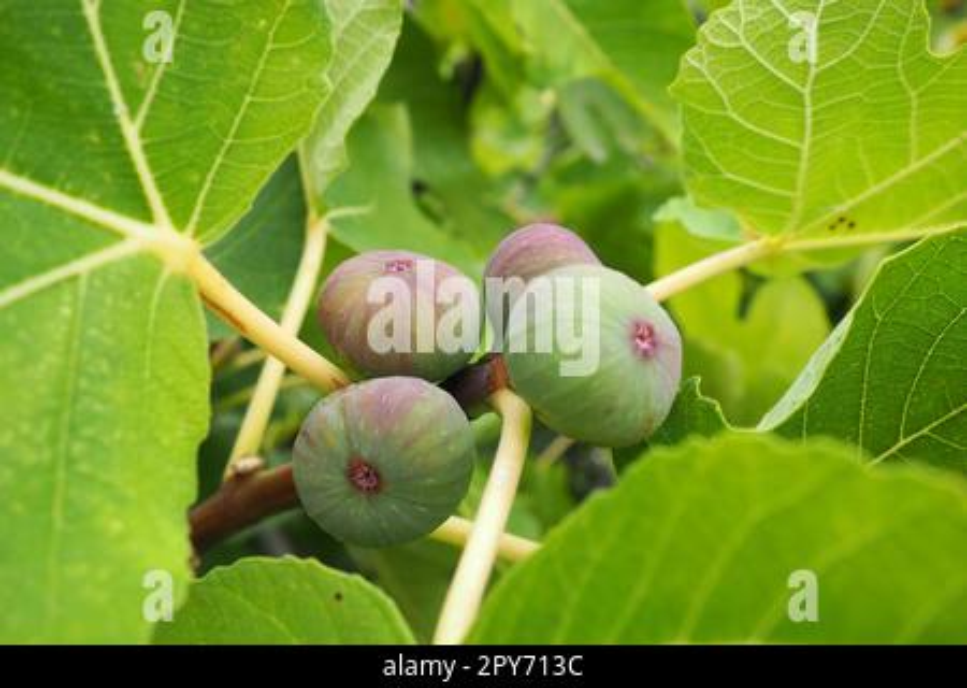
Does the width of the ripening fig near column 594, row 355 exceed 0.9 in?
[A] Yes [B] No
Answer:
[A]
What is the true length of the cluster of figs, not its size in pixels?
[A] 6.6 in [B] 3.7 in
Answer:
[B]
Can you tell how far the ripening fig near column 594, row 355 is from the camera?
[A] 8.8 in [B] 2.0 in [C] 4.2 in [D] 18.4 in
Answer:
[D]
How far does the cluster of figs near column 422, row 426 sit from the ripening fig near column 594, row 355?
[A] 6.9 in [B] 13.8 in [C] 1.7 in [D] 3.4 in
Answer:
[C]
